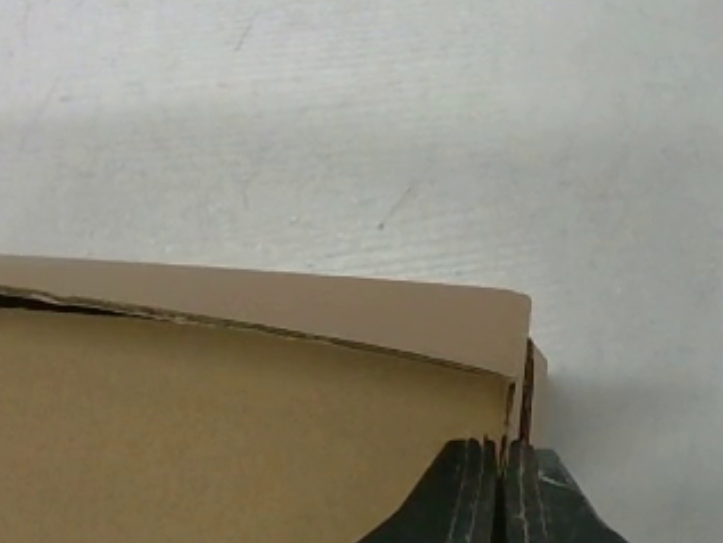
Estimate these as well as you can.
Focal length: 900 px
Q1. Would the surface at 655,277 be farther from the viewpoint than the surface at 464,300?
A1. Yep.

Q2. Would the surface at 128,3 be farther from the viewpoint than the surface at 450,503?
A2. Yep.

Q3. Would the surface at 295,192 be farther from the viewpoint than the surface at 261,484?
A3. Yep.

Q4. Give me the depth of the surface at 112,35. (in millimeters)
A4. Approx. 403 millimeters.

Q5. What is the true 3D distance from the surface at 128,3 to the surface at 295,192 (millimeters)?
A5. Approx. 112 millimeters.

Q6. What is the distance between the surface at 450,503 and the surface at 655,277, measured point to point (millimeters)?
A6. Approx. 258 millimeters.

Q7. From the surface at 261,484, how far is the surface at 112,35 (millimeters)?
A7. Approx. 279 millimeters.

